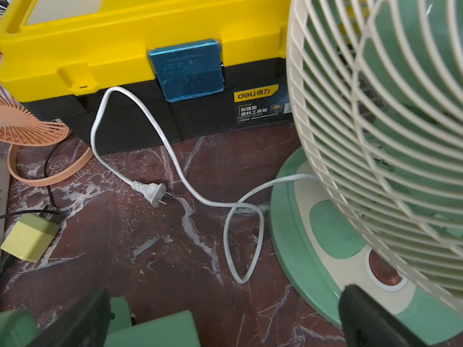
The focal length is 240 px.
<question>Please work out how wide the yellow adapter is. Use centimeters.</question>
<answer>That'd be about 4.5 cm.</answer>
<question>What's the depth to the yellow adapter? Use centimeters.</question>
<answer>That's 28.2 cm.</answer>
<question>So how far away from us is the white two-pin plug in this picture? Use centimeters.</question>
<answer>I'd estimate 30.7 cm.</answer>
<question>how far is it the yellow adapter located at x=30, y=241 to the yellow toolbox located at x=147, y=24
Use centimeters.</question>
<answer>Straight line: 26.7 cm.</answer>
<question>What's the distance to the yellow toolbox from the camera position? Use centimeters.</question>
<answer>I'd say 20.7 cm.</answer>
